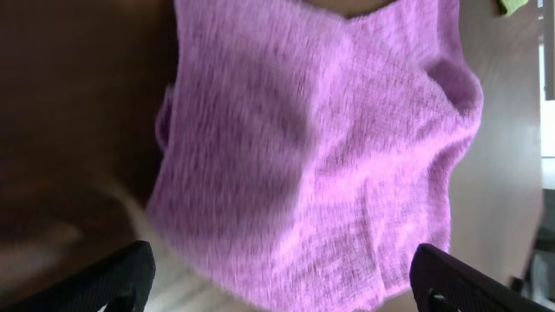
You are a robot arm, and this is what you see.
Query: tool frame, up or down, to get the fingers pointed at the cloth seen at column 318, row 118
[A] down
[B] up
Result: B
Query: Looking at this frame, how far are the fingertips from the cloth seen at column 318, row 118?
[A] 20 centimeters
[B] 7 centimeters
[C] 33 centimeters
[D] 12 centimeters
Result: B
